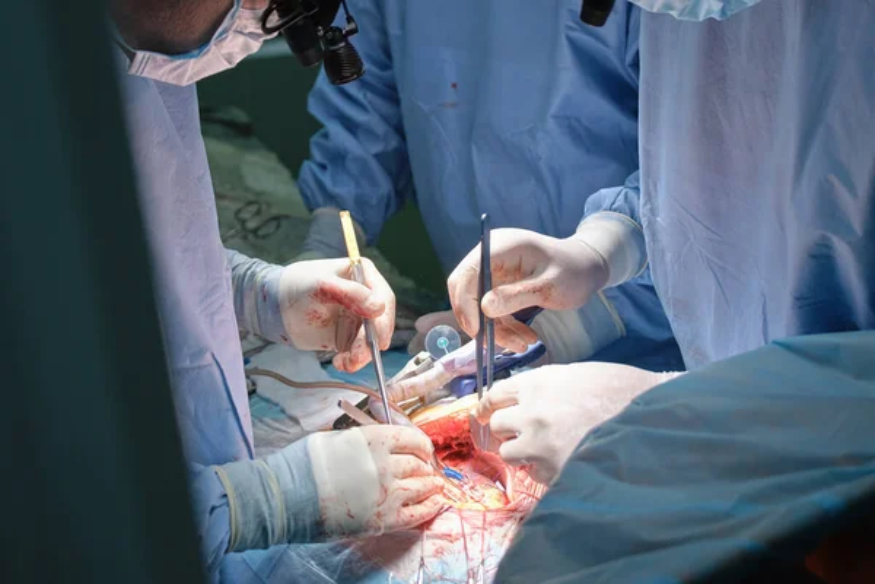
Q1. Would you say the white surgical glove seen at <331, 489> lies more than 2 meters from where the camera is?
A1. no

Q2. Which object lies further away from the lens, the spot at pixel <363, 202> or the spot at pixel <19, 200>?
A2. the spot at pixel <363, 202>

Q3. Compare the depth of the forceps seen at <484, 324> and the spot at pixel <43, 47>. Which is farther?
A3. the forceps seen at <484, 324>

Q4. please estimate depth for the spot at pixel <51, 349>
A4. about 0.628 meters

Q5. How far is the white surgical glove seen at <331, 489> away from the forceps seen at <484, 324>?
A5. about 0.268 meters

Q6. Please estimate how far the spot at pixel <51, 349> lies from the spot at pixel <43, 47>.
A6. about 0.145 meters

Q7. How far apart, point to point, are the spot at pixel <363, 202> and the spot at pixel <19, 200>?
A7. about 0.981 meters

